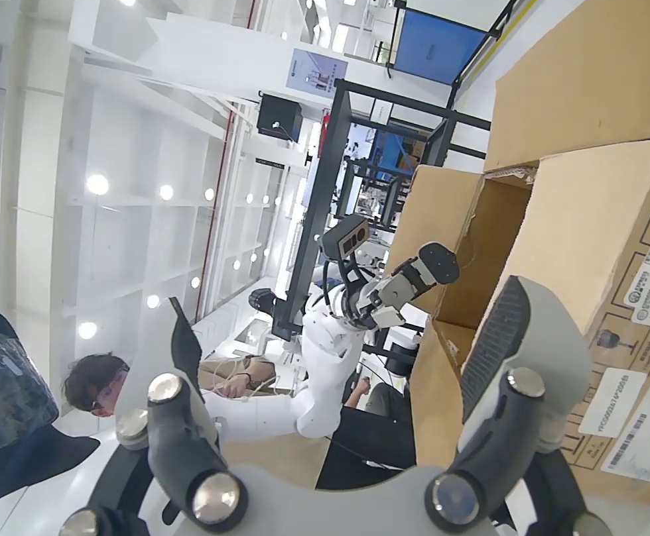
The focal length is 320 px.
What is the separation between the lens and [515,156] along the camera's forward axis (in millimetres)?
319

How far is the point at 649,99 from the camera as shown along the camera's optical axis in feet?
0.486

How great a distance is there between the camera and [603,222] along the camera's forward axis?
0.578 ft

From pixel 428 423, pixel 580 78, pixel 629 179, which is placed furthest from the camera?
pixel 428 423

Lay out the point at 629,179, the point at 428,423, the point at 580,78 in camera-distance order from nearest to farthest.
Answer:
the point at 629,179, the point at 580,78, the point at 428,423

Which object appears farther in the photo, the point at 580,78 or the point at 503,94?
the point at 503,94

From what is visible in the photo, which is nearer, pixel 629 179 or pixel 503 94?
pixel 629 179

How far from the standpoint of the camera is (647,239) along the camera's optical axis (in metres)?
0.159

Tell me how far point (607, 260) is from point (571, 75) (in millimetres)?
159

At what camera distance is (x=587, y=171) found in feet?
0.642

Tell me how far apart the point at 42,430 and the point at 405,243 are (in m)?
0.614

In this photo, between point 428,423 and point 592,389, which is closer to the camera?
point 592,389

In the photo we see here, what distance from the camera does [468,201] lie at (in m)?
0.456

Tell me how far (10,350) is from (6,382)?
2.47 inches

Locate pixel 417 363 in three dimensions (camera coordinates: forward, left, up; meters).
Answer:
(0.487, -0.139, -0.152)

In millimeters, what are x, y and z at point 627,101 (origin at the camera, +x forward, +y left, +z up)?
(165, -180, 100)

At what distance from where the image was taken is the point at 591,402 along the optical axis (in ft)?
0.626

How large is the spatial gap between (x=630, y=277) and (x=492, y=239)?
0.304 metres

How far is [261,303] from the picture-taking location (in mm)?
2022

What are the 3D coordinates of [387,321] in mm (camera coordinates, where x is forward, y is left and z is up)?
(437, -82, -78)

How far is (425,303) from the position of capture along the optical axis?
51.2cm

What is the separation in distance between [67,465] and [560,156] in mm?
686

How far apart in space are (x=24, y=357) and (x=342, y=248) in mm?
526
